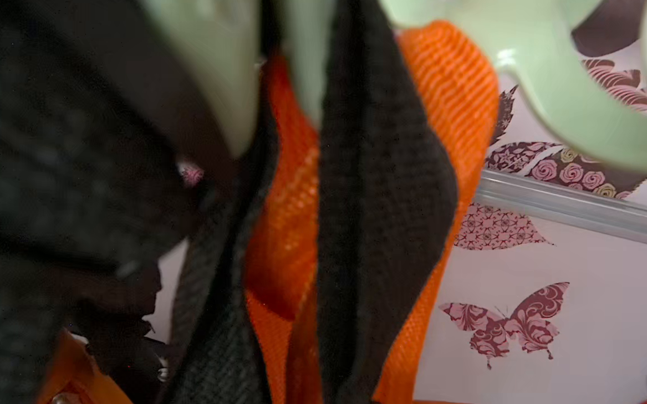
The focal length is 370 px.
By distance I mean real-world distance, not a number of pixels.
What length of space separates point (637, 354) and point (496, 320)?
207mm

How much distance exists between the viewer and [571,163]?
0.389 meters

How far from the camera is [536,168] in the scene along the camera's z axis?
403mm

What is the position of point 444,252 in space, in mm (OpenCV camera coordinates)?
(31, 12, 91)

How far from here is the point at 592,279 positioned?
455 millimetres

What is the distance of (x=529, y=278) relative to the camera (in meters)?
0.480

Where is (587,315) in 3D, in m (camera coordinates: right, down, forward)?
(0.375, 0.150, 0.485)

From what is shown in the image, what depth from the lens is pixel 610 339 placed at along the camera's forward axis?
1.619ft

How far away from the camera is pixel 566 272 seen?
0.460 meters

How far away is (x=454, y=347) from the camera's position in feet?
1.868

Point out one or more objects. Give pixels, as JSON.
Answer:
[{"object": "green hook", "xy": [198, 23]}]

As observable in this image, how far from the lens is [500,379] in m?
0.578
